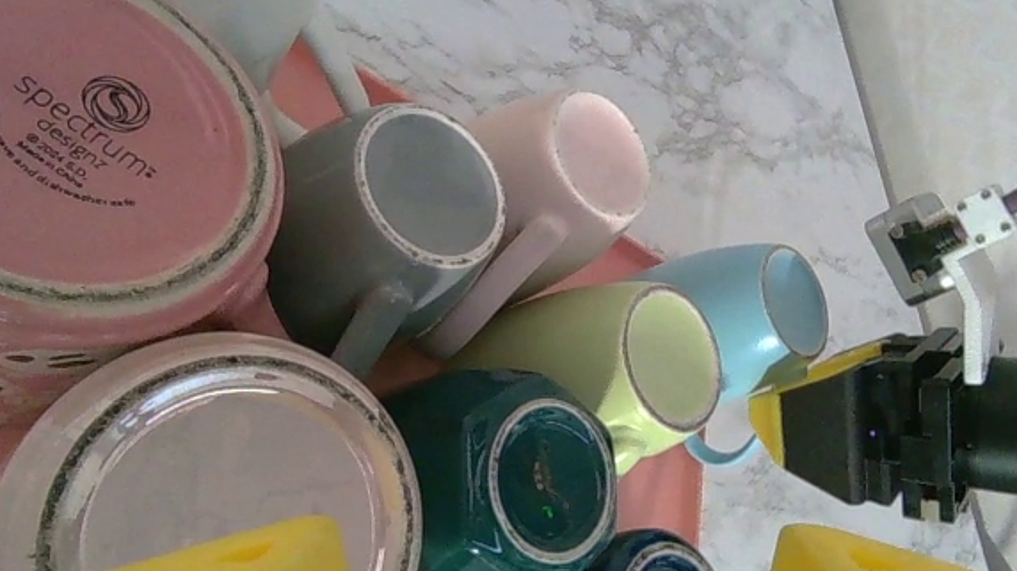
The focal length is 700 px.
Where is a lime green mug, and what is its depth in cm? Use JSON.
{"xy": [630, 347], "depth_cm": 24.6}
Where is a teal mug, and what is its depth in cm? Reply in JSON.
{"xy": [514, 468], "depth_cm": 19.1}
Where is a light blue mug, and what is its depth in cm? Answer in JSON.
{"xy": [760, 297], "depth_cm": 30.9}
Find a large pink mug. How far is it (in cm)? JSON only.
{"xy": [136, 187], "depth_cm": 14.1}
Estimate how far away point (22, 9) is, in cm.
13.3
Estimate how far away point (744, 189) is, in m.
0.533
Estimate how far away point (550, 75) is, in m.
0.414
